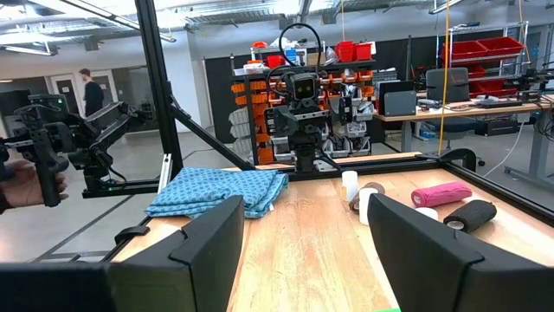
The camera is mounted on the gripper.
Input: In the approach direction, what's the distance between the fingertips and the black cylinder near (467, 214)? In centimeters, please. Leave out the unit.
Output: 28.1
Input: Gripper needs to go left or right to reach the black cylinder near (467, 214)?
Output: right
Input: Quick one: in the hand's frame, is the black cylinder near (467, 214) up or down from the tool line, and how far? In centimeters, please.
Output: 18.0 down
